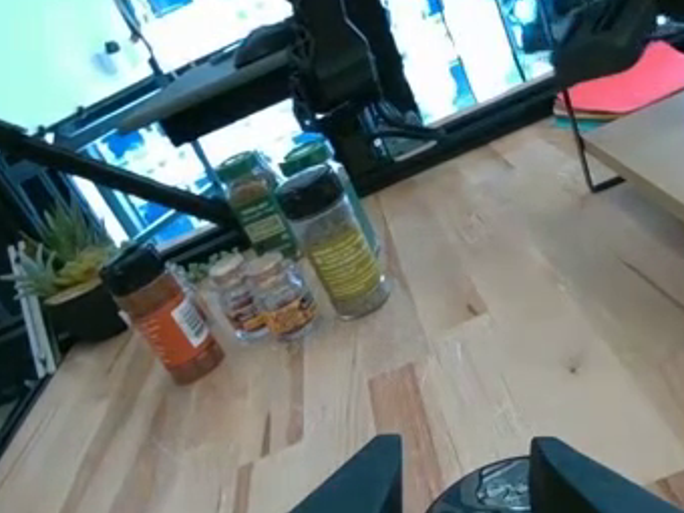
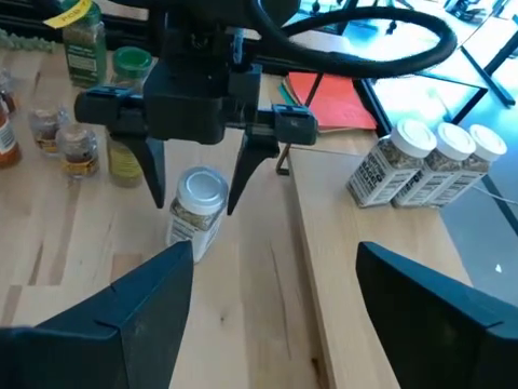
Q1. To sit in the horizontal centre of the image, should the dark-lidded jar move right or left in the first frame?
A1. Right.

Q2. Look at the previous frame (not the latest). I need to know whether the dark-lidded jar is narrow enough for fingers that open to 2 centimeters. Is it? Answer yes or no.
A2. No.

